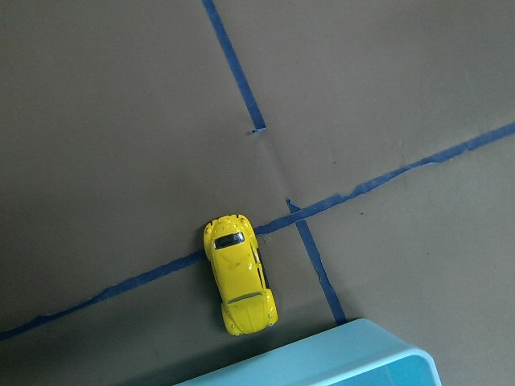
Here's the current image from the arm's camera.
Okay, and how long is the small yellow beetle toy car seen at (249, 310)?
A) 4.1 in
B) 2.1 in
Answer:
A
